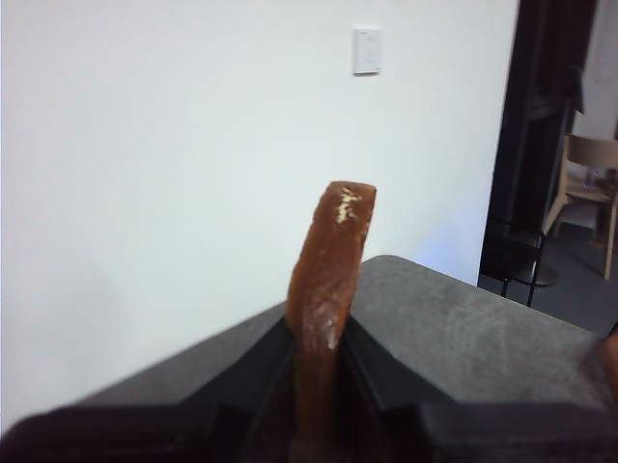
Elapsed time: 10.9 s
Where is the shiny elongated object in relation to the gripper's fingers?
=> Between the gripper's fingers
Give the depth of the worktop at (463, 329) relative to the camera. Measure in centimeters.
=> Roughly 89.3 centimeters
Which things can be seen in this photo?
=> A shiny brown elongated object, dark gripper fingers, a grey surface, a white wall with a small white plate on it, and a chair in the background.
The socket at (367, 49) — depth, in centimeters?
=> Roughly 94.6 centimeters
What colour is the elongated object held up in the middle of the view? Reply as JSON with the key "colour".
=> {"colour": "brown"}
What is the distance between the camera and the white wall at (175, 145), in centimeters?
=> Roughly 69.8 centimeters
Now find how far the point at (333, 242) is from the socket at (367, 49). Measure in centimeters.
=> Roughly 93.2 centimeters
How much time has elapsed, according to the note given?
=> The elapsed time is 10.9 s.
